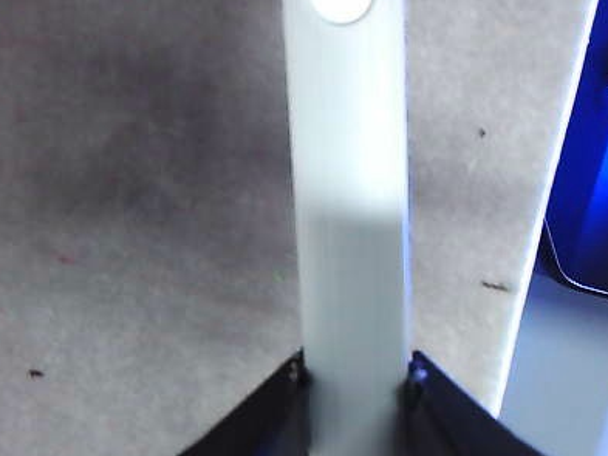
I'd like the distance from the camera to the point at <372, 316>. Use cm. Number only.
11.4
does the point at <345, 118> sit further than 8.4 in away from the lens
no
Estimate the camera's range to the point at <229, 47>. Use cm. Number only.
21.7
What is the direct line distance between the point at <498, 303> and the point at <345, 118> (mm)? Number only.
122
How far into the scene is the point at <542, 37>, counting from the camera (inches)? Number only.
7.7
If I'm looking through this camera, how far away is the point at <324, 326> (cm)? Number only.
11.6
